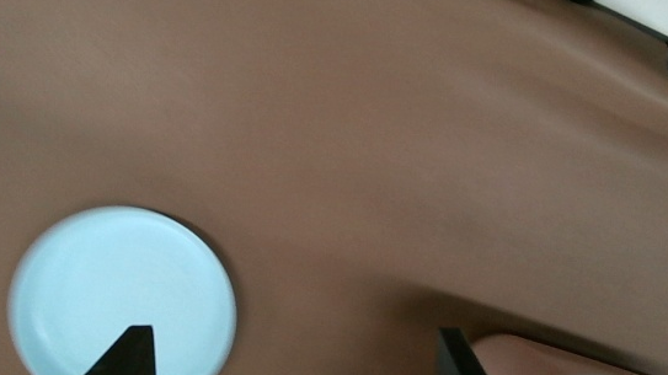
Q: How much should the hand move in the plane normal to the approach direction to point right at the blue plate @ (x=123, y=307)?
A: left by 6.7 inches; down by 3.1 inches
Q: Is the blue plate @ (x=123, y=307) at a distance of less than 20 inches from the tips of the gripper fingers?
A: yes
